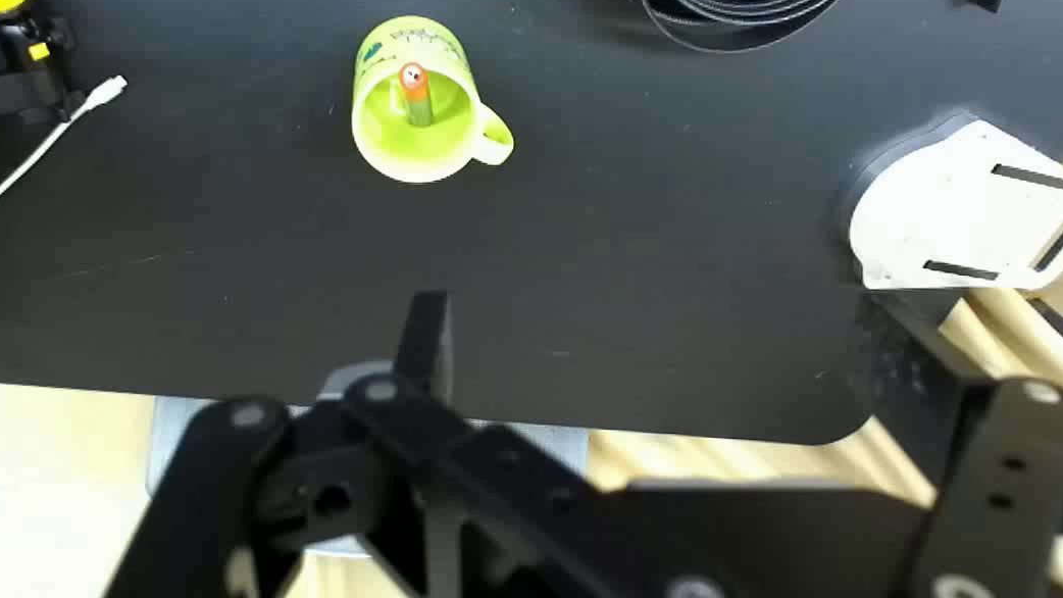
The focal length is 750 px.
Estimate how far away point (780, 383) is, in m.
0.84
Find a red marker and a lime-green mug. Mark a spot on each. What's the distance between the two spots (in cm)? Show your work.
Red marker: pixel (417, 94), depth: about 47.9 cm
Lime-green mug: pixel (380, 134), depth: about 54.3 cm
Difference across the image: about 4.0 cm
Depth difference = 54.3 - 47.9 = 6.4 cm
Straight-line distance = sqrt(difference across the image^2 + depth difference^2) = sqrt(4.0^2 + 6.4^2) = 7.5 cm
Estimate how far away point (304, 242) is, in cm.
64.1
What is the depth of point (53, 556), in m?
0.79
